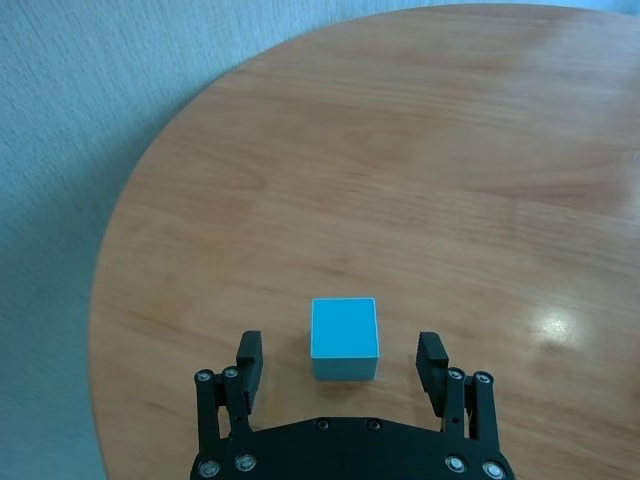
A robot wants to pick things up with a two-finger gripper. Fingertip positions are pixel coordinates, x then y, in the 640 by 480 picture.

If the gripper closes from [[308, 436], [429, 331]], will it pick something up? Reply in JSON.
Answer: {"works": false, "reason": "slips"}

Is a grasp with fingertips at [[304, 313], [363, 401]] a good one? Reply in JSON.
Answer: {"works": true}

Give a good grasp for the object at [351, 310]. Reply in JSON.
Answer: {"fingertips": [[292, 347], [395, 345]]}

